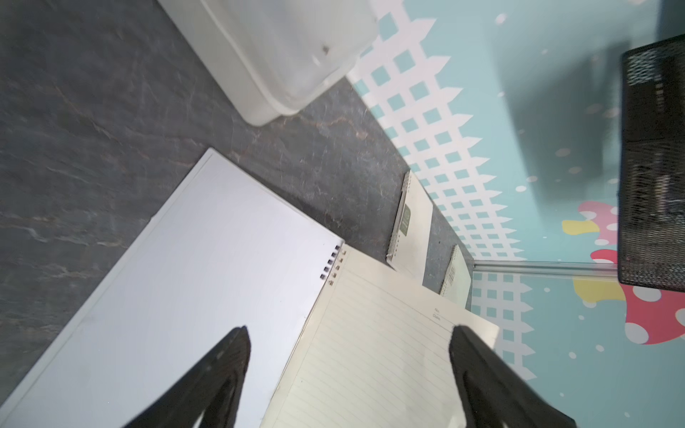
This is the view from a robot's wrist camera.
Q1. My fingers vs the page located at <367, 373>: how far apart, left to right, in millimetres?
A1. right 25 mm

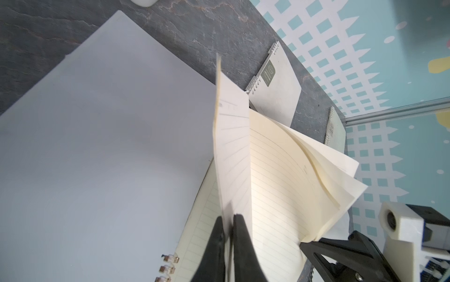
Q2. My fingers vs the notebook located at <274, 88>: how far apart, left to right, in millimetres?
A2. right 109 mm

